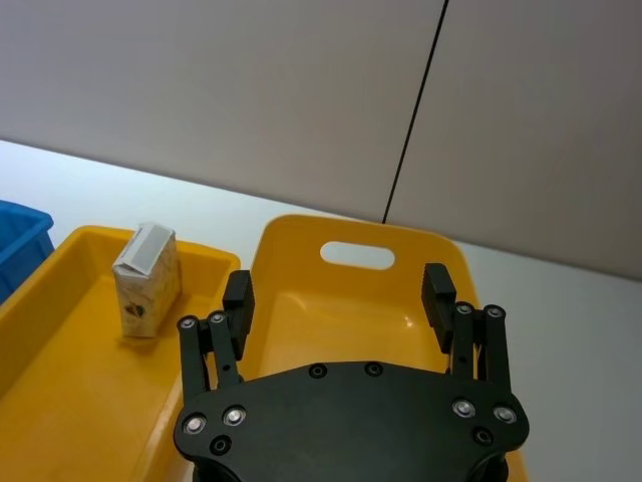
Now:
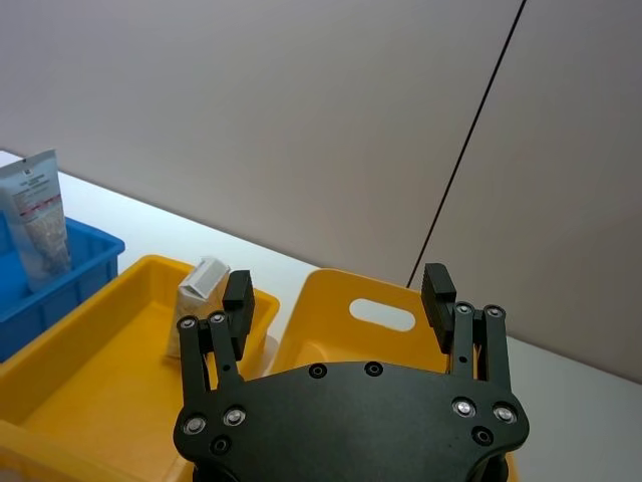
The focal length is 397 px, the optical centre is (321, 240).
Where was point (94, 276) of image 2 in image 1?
[24, 258]
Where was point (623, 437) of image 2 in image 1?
[612, 340]
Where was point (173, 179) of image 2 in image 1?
[103, 125]
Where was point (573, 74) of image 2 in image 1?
out of view
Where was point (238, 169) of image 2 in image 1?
[174, 104]
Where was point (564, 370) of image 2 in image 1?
[553, 279]
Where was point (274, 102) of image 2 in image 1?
[198, 14]
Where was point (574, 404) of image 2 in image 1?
[564, 314]
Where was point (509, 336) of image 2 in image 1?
[495, 252]
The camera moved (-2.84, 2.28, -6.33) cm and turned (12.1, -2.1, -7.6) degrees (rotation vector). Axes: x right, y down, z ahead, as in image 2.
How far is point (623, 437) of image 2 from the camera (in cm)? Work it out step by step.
In image 1: (612, 340)
Lens distortion: small
With the camera's turn undone = (612, 340) rotated by (-12.1, 2.1, 7.6) degrees = (640, 485)
Parallax in y = 485 - 437 = 48 px
Pixels from centre = 485 - 240 = 245 px
Depth = (focal length · move down - pixels from centre · move ahead) / parallax = (397 · 2.28 - 245 · (-6.33)) / 48 = (905.16 - (-1550.85)) / 48 = 2456.01 / 48 = 51.2 cm
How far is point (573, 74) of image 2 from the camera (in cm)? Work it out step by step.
In image 1: out of view, so can't triangulate
Depth by eye ≈ 46.7 cm
